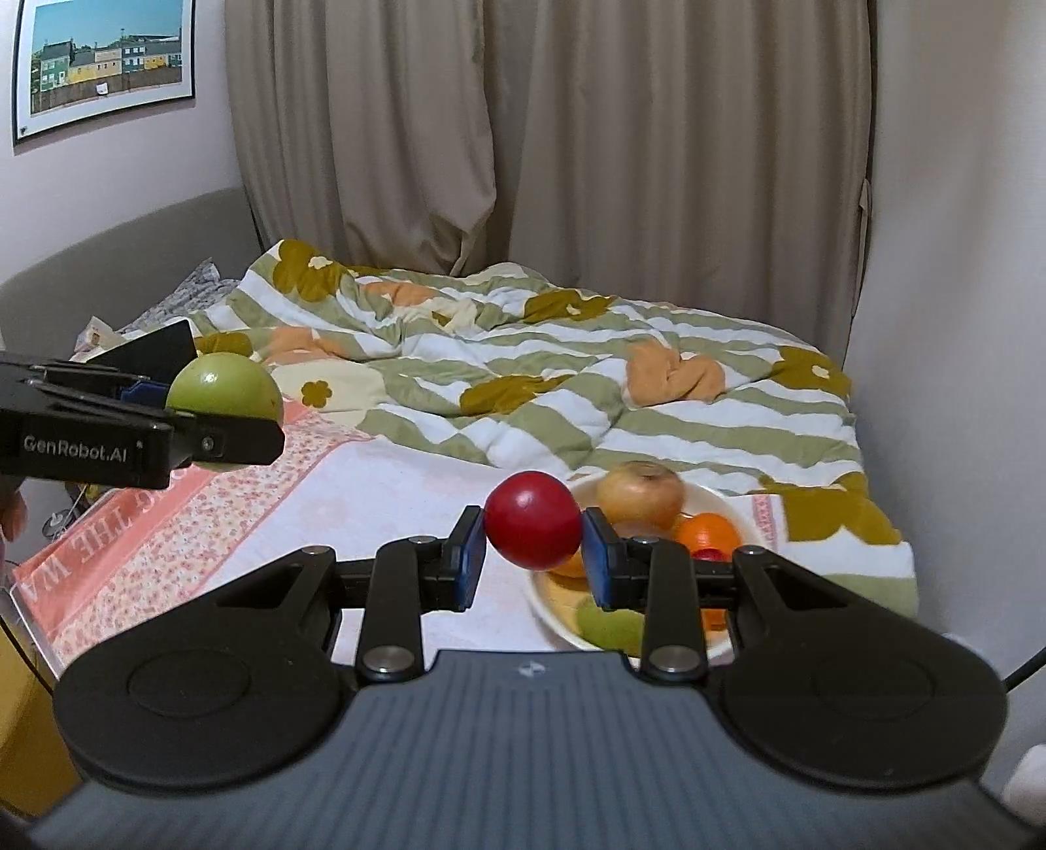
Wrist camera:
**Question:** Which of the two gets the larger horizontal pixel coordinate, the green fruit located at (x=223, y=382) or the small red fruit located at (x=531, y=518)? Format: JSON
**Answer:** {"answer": "the small red fruit"}

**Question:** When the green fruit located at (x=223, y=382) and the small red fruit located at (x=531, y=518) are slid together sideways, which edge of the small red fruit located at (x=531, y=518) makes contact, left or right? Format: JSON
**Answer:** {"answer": "left"}

